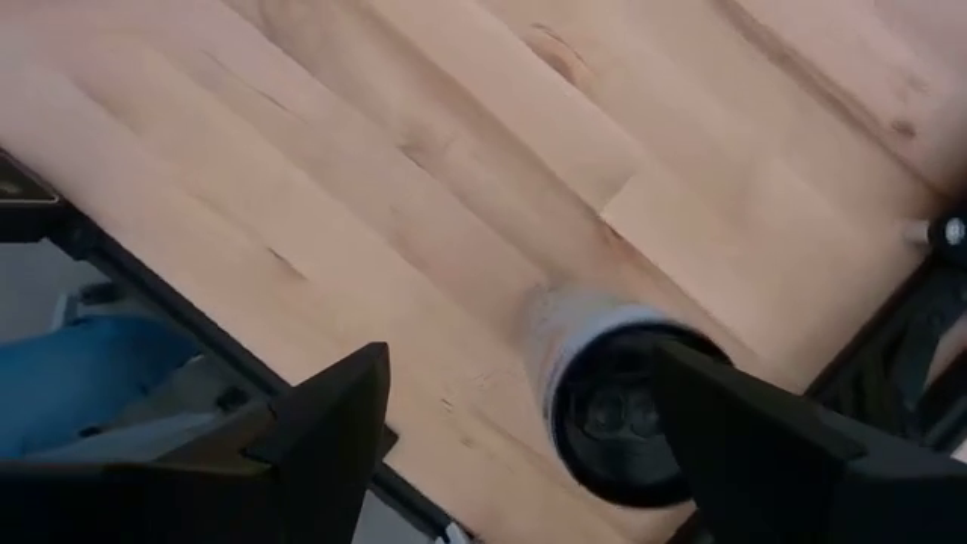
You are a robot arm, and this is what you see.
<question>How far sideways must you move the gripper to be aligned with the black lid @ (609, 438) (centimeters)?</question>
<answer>Estimate: 2.4 cm right.</answer>
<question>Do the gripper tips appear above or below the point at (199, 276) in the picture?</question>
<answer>The gripper tips appear below the point at (199, 276) in the picture.</answer>
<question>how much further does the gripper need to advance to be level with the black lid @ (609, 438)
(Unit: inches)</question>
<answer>Approx. 0.5 in.</answer>
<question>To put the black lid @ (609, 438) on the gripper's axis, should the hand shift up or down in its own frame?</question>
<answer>Go down.</answer>
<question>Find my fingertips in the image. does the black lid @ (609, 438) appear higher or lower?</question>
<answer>In the image, the black lid @ (609, 438) appears lower than the fingertips.</answer>
